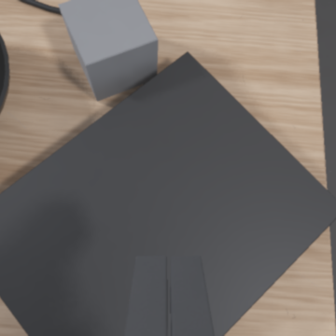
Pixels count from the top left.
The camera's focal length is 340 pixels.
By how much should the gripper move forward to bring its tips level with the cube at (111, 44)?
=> The cube at (111, 44) is 17.0 centimetres ahead.
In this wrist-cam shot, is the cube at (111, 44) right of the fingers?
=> no
